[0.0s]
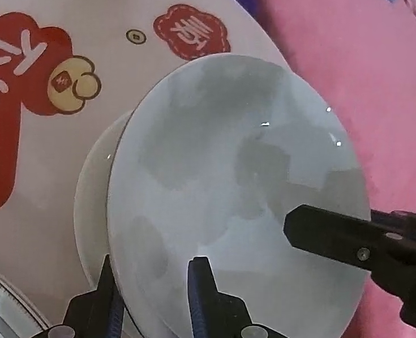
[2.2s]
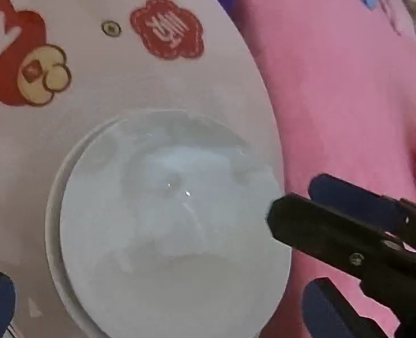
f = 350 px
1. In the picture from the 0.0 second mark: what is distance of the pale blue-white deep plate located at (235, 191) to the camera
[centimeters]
approximately 15.3 centimetres
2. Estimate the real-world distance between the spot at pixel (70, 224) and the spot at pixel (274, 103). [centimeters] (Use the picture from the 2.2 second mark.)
approximately 50.9 centimetres
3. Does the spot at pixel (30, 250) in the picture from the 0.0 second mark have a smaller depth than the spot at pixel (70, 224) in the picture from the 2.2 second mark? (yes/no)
no
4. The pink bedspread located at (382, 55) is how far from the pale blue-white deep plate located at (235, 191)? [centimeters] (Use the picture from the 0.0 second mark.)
approximately 83.9 centimetres
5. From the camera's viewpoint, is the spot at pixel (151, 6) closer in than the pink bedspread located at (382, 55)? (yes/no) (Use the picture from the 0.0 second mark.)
yes
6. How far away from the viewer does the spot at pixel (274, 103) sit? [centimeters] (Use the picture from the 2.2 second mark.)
approximately 59.1 centimetres
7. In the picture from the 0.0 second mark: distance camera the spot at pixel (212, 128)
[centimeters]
approximately 14.1 centimetres
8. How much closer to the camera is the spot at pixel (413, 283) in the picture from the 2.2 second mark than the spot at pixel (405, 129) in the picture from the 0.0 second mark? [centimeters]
60.6 centimetres
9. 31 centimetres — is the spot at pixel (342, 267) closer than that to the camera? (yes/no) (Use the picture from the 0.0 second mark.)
yes
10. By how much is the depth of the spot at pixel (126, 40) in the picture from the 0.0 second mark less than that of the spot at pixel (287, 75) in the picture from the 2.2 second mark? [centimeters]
37.4 centimetres
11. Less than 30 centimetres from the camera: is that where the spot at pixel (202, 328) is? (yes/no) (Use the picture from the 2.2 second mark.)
yes
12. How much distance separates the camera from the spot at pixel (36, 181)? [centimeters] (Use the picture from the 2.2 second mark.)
approximately 19.3 centimetres
